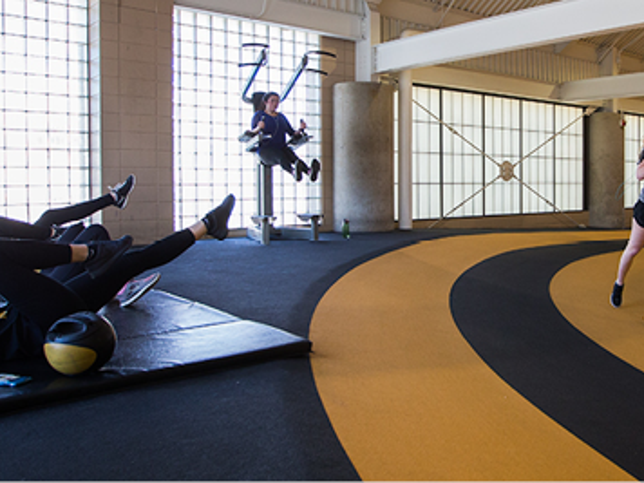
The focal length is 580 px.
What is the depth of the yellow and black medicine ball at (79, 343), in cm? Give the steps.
Edge pixels: (43, 343), (116, 343)
Actual size ≈ 30.9 cm
Apparent size = 116 − 43 = 73 px
Depth = focal length × actual size ÷ apparent size = 580 × 30.9 ÷ 73 = 245.5 cm
